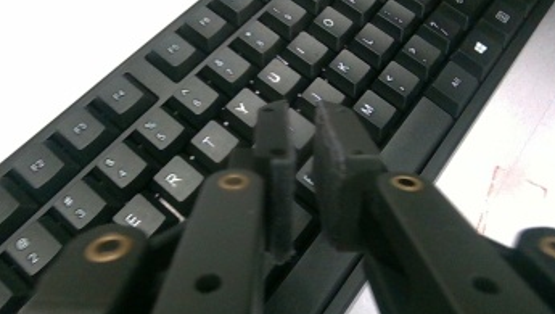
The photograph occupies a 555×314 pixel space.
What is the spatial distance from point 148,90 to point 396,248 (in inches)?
4.50

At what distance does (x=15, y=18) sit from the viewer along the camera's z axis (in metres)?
0.172

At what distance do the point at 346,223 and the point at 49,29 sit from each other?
0.174 m

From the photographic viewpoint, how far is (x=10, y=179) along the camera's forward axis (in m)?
0.123

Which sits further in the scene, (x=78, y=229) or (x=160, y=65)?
(x=160, y=65)

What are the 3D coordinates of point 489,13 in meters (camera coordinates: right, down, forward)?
(0.100, -0.067, 0.164)

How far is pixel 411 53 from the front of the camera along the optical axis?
5.96 inches

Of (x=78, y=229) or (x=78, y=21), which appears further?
(x=78, y=21)

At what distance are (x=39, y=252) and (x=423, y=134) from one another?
14.4cm

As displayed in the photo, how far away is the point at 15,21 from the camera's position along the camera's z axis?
17.2 cm

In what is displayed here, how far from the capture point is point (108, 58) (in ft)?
0.546

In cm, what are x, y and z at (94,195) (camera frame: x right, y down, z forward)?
(-6.3, 1.3, 12.0)

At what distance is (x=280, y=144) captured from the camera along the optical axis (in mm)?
86

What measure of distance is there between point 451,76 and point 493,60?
0.024m

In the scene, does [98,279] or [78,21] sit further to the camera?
[78,21]

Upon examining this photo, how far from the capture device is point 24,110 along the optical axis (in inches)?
6.03

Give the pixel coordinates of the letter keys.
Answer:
(214, 142)

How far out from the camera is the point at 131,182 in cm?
12.2
